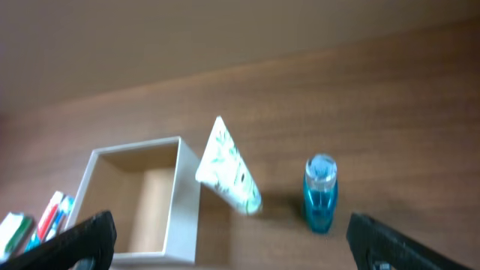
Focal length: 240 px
- approach-axis distance from the fingertips to the toothpaste tube located at (x=223, y=175): 16.7 cm
- lateral gap from the jaws to the toothpaste tube located at (x=223, y=175): 1.7 cm left
